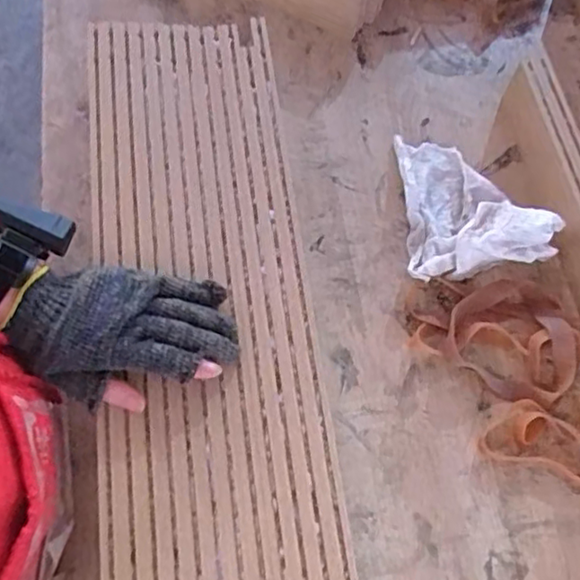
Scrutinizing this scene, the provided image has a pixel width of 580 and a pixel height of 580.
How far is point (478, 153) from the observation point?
69.2 centimetres

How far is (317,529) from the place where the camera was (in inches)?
18.78

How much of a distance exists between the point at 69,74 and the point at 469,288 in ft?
1.66

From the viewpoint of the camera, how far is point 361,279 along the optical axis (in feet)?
2.08

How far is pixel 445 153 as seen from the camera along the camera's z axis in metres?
0.69

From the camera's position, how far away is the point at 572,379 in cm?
56.9

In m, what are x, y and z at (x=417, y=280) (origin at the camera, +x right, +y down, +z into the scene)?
(0.128, -0.009, 0.624)

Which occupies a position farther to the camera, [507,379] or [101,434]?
[507,379]

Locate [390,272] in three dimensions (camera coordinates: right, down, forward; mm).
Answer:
(102, -18, 634)

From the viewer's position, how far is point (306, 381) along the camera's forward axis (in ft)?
1.72

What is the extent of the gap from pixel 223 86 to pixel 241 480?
0.39 meters

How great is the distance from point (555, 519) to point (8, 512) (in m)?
0.44

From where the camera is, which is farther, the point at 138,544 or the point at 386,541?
the point at 386,541

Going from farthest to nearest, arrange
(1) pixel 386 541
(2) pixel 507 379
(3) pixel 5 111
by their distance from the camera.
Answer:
(3) pixel 5 111
(2) pixel 507 379
(1) pixel 386 541

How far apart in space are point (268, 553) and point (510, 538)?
0.22 meters

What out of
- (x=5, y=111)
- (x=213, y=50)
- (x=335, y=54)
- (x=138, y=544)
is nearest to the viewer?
(x=138, y=544)

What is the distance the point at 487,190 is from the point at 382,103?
16.4 centimetres

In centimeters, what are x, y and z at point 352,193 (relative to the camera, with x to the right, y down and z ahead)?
(6.7, -10.3, 67.2)

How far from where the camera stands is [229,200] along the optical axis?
59.1 cm

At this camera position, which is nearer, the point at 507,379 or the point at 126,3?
the point at 507,379

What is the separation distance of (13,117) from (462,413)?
4.935 ft

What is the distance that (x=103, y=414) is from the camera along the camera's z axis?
0.50 m

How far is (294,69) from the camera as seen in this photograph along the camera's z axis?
2.402 ft
